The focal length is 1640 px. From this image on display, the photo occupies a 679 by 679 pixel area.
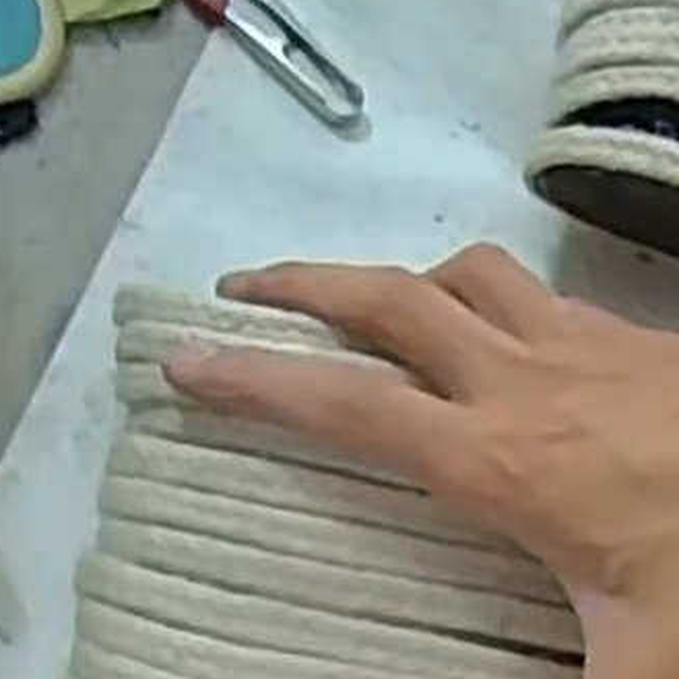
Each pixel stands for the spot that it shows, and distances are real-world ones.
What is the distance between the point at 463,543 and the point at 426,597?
0.017 metres

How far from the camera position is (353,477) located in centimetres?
41.0

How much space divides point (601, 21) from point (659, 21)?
0.018 meters

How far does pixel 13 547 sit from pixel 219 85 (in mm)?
159

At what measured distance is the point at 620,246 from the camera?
517 mm

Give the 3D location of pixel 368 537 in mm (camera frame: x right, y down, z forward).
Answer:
(7, 49, 408)

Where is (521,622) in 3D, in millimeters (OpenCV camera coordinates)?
(45, 70, 414)

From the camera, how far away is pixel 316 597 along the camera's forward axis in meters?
0.399

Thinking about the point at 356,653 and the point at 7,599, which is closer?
the point at 356,653

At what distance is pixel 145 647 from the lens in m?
0.396

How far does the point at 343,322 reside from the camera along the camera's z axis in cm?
42.1

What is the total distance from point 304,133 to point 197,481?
153 millimetres

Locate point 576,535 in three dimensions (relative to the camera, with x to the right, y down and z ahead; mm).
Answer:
(54, 45, 380)

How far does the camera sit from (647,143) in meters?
0.451

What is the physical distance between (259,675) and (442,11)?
245mm

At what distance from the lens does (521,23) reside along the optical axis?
0.541 metres

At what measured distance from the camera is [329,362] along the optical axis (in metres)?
0.414

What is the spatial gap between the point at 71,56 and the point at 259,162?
2.76 inches

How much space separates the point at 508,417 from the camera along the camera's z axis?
1.276 ft

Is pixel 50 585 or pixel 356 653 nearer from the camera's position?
pixel 356 653
